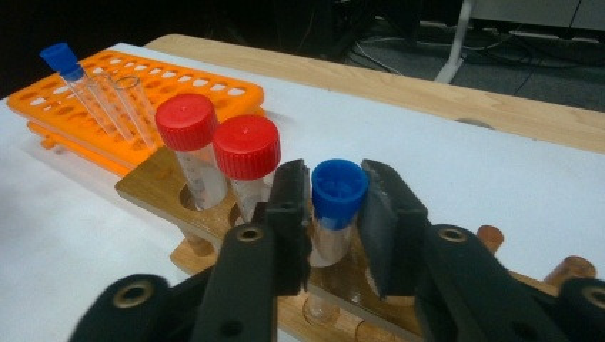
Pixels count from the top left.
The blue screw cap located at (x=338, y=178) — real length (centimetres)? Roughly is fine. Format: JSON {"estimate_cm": 2}
